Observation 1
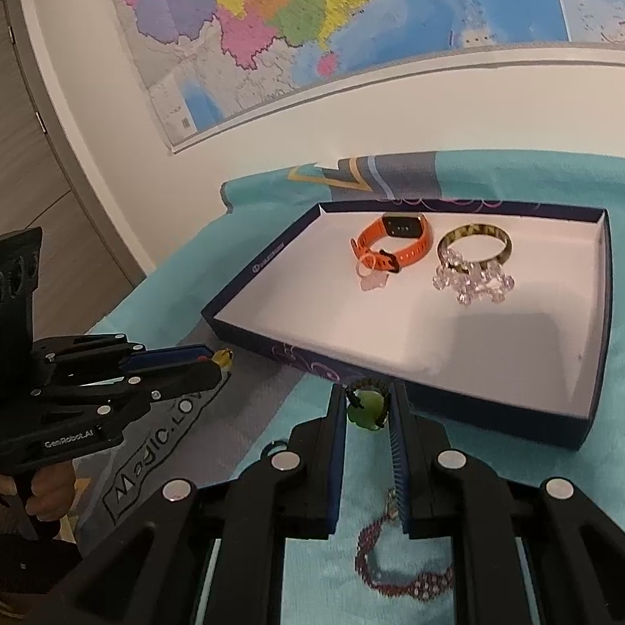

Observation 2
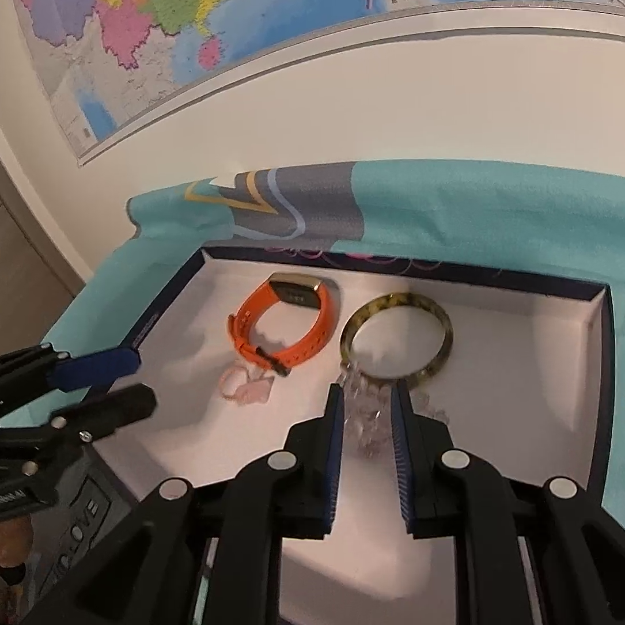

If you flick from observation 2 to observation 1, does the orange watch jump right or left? Right
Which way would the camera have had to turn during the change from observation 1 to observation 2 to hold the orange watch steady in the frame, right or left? Left
